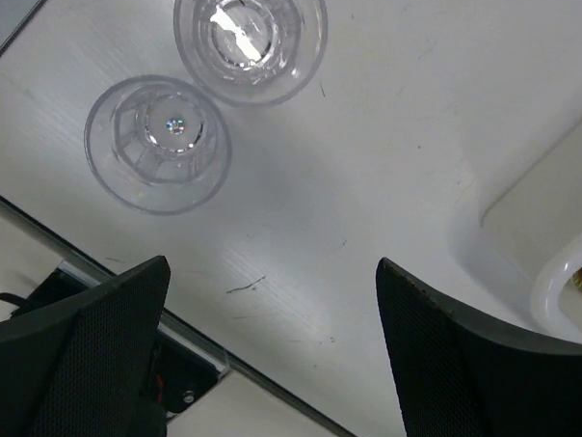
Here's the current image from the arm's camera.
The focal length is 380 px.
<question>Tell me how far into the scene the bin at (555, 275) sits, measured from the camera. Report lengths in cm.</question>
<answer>Depth: 27.2 centimetres.</answer>
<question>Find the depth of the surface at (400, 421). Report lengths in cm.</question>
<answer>It's about 50.1 centimetres away.</answer>
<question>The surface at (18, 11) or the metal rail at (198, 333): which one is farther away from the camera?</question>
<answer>That's the metal rail at (198, 333).</answer>
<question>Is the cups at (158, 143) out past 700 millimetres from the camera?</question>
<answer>no</answer>
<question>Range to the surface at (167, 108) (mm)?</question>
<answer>Estimated at 292 millimetres.</answer>
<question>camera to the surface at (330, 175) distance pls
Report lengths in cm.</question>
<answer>Estimated at 34.1 centimetres.</answer>
